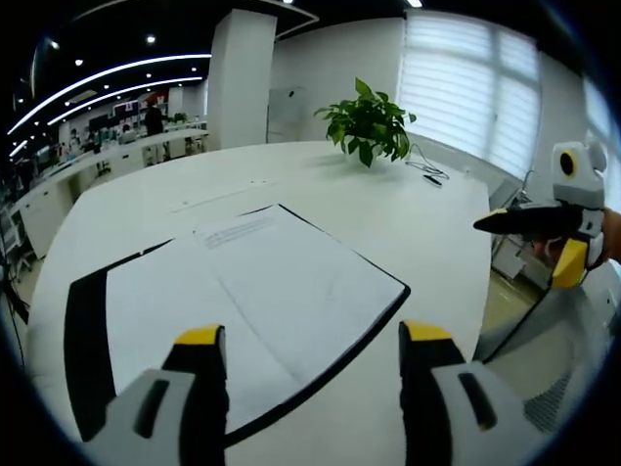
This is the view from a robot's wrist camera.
* **closer to camera (the spot at pixel <441, 115> vs the spot at pixel <375, 394>):** the spot at pixel <375, 394>
* **closer to camera (the spot at pixel <390, 327> vs the spot at pixel <322, 187>):** the spot at pixel <390, 327>
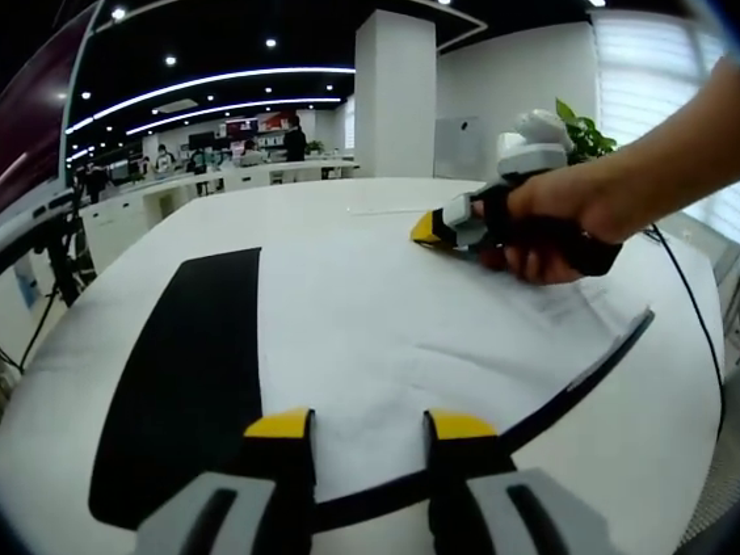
* **closer to camera (the spot at pixel <421, 466> vs the spot at pixel <261, 362>):** the spot at pixel <421, 466>
* **closer to camera (the spot at pixel <320, 82> vs the spot at pixel <151, 373>):** the spot at pixel <151, 373>
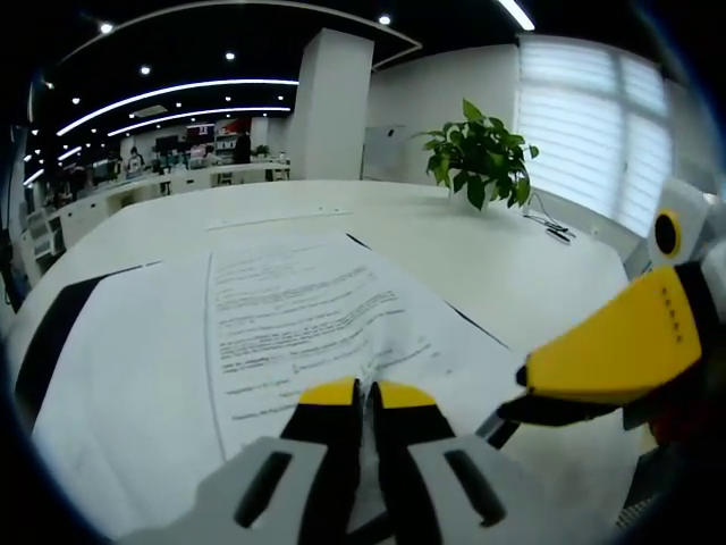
* **closer to camera (the spot at pixel <446, 218> vs the spot at pixel <453, 254>):** the spot at pixel <453, 254>
* **closer to camera (the spot at pixel <326, 106> vs the spot at pixel <408, 234>):** the spot at pixel <408, 234>
